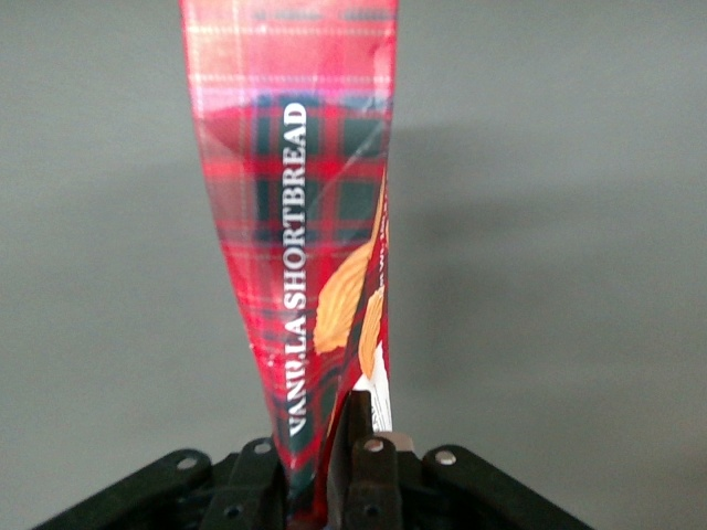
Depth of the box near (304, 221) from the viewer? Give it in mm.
82 mm.
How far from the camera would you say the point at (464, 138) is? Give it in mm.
319 mm.
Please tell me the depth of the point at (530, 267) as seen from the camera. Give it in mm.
349 mm.
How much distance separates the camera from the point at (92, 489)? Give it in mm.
413 mm.
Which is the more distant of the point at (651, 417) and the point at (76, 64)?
The point at (651, 417).
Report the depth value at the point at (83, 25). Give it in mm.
297 mm.
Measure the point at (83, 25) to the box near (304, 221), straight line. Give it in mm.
323 mm.
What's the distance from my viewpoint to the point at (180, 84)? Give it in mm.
308 mm.
